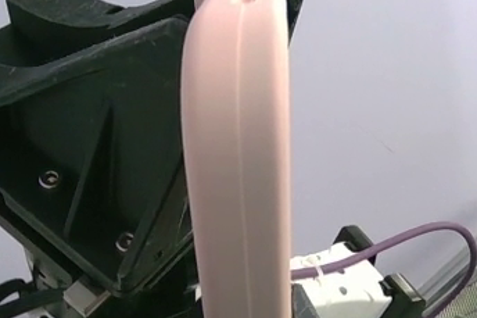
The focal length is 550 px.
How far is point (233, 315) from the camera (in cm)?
7.1
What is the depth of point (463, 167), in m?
0.837
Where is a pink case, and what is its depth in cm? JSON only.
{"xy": [235, 68], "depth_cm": 6.3}
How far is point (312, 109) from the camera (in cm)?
76.1
